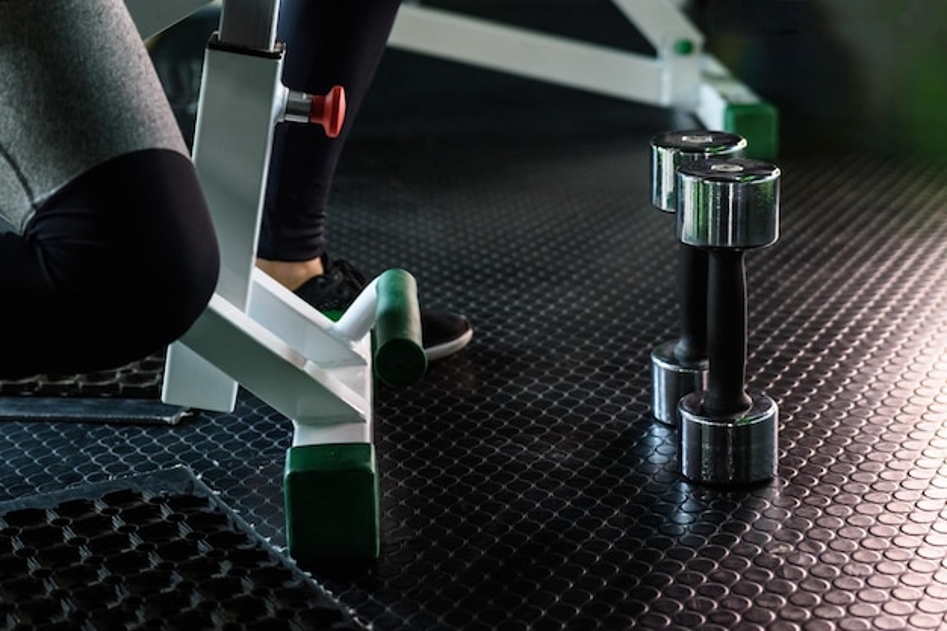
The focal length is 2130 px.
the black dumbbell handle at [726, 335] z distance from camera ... 156.2 cm
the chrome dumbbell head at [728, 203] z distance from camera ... 151.8 cm
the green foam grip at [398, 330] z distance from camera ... 145.8 cm
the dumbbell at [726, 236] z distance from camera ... 152.4 cm
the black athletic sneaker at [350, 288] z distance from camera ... 184.9 cm
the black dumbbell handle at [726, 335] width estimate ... 2.8 cm
